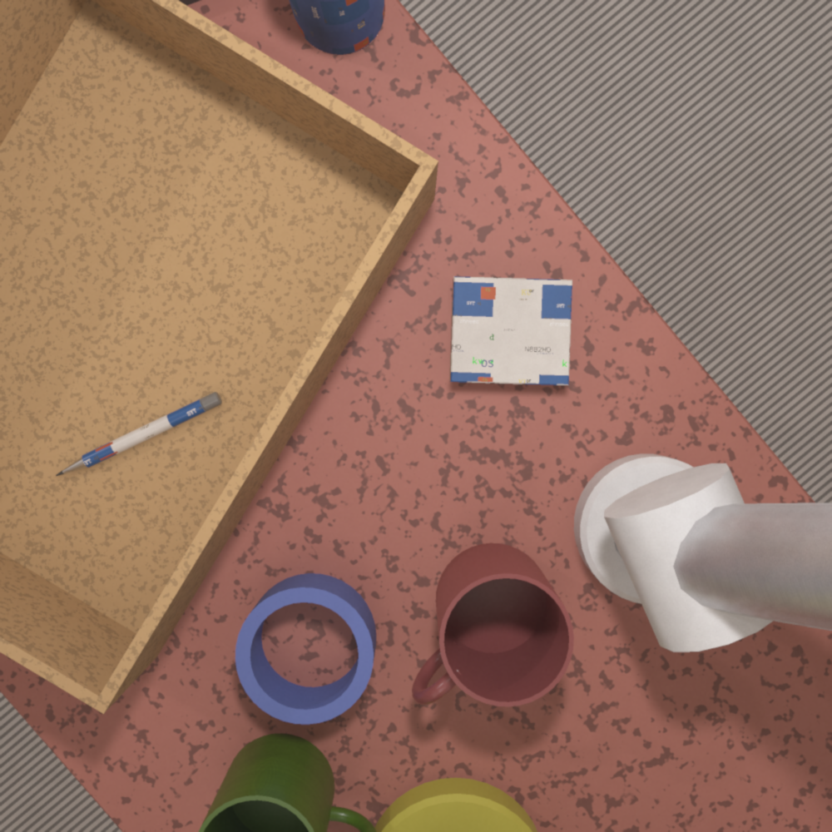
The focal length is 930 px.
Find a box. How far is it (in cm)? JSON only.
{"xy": [511, 330], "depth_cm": 66.5}
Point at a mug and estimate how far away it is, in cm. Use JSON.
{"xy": [497, 630], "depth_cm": 69.5}
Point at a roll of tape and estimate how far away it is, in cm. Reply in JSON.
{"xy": [286, 692], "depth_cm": 67.7}
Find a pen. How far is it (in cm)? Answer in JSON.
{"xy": [145, 433], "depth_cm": 68.0}
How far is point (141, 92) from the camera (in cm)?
68.1
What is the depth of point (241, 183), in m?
0.684
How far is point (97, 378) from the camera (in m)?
0.689
